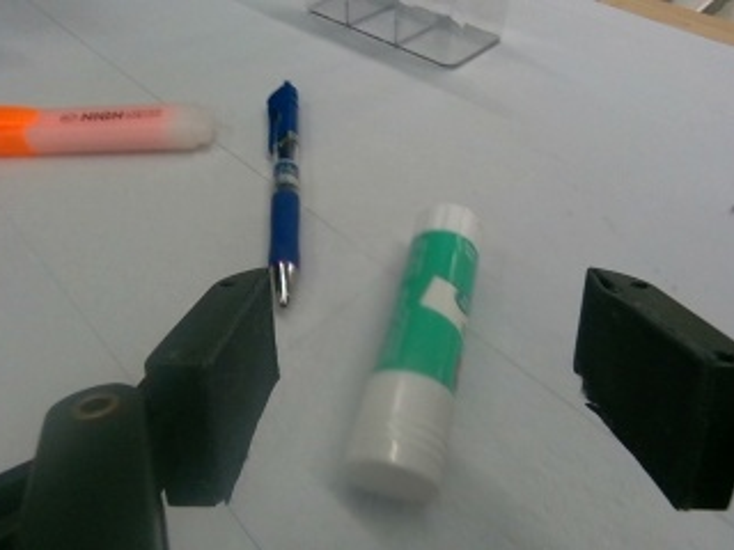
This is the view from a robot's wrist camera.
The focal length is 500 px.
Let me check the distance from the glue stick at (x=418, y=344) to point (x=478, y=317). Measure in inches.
1.8 in

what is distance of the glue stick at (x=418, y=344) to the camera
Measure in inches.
5.5 in

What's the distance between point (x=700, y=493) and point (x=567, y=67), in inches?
11.0 in

